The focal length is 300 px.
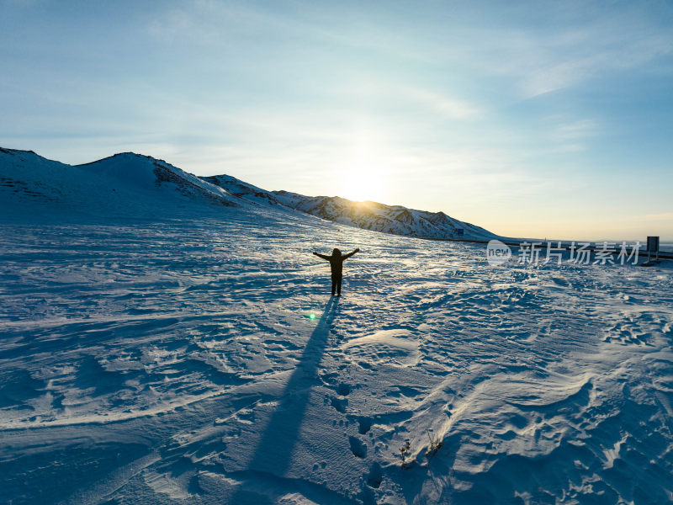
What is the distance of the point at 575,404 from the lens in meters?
4.53

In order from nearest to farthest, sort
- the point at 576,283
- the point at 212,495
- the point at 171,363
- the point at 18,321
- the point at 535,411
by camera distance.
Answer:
1. the point at 212,495
2. the point at 535,411
3. the point at 171,363
4. the point at 18,321
5. the point at 576,283

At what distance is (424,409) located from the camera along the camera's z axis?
4.36 metres

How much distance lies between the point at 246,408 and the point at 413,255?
20.0 m

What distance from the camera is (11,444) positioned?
338 centimetres

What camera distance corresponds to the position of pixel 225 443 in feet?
11.7

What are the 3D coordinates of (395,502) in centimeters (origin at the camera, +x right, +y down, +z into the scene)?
(59, 246, 297)

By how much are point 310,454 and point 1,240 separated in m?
21.0

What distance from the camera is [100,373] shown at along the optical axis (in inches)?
192

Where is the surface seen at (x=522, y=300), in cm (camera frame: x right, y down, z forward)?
(638, 166, 1031)

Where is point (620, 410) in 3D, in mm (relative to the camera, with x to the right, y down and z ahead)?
(4138, 2299, 4387)

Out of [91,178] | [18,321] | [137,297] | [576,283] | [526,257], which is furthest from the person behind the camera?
[91,178]

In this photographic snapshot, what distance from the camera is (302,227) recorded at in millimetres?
37531

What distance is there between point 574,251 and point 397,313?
2691cm

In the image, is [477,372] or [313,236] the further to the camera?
[313,236]

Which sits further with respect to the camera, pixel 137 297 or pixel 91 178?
pixel 91 178

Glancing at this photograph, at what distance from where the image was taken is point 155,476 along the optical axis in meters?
3.07

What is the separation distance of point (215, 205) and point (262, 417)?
1864 inches

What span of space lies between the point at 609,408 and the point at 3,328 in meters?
11.1

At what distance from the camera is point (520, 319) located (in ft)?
27.4

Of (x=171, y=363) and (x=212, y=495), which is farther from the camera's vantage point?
(x=171, y=363)

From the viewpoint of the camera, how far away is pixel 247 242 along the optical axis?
2202 centimetres

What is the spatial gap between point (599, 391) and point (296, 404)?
15.9 ft
